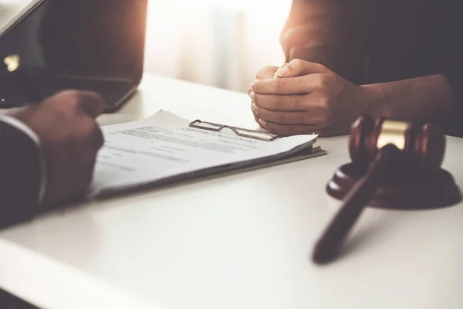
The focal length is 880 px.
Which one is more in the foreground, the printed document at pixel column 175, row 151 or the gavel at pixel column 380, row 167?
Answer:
The gavel
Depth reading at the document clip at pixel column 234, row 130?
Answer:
About 105.8 cm
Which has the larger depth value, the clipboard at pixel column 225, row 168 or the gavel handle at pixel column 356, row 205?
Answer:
The clipboard
